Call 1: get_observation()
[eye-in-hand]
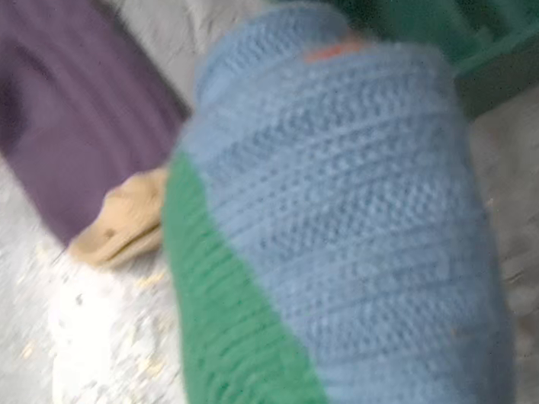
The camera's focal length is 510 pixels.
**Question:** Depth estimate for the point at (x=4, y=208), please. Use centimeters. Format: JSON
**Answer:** {"answer_cm": 29.2}

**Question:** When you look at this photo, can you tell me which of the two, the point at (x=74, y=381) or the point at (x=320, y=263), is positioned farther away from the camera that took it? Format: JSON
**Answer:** {"answer": "point at (x=74, y=381)"}

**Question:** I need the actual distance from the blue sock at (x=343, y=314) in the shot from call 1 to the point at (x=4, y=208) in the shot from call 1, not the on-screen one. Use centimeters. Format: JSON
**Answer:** {"answer_cm": 27.2}

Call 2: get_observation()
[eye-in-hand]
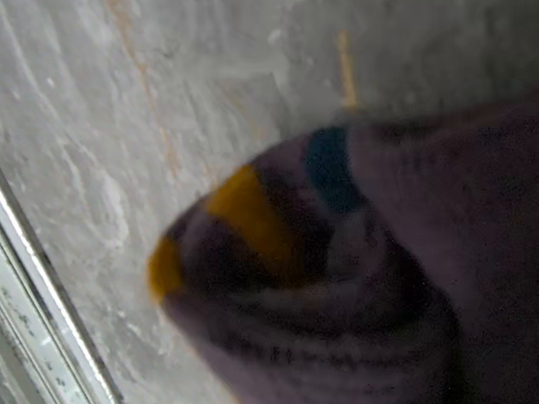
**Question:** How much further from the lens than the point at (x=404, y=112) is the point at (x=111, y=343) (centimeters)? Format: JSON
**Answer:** {"answer_cm": 9.2}

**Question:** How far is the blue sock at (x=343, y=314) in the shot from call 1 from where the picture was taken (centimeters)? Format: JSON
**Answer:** {"answer_cm": 6.0}

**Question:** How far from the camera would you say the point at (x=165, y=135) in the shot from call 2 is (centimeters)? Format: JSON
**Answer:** {"answer_cm": 10.2}

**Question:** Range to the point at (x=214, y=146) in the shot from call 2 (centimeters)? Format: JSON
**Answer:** {"answer_cm": 9.5}

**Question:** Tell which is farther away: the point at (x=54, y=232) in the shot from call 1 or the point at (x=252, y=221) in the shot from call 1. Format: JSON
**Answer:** {"answer": "point at (x=54, y=232) in the shot from call 1"}

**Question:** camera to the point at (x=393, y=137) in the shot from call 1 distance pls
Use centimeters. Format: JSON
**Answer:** {"answer_cm": 6.2}

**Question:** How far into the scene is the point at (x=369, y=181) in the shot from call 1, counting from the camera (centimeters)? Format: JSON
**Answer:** {"answer_cm": 6.1}

